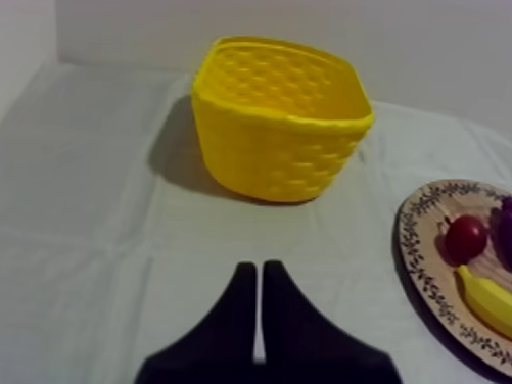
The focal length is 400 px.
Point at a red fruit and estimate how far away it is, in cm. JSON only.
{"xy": [467, 232], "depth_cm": 38.1}
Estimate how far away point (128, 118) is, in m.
0.53
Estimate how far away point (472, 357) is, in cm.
30.3
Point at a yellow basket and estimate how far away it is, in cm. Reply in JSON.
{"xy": [258, 147], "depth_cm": 37.6}
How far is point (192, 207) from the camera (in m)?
0.41
